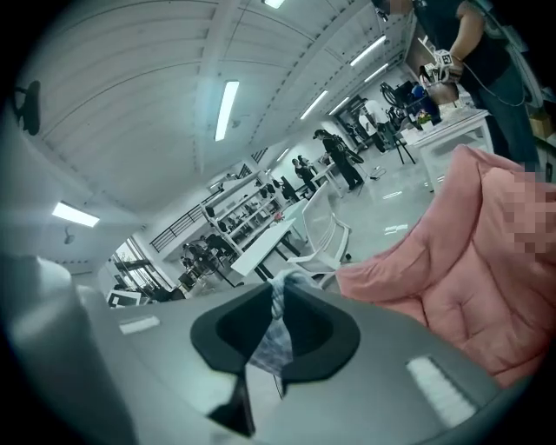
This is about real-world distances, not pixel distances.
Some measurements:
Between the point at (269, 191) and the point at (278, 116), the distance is 8 ft.
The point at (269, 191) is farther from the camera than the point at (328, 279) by 7 ft.
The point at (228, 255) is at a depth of 12 ft.
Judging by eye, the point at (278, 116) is 11 ft from the camera.
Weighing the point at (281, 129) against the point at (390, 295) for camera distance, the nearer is the point at (390, 295).
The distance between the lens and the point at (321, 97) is 9 ft.
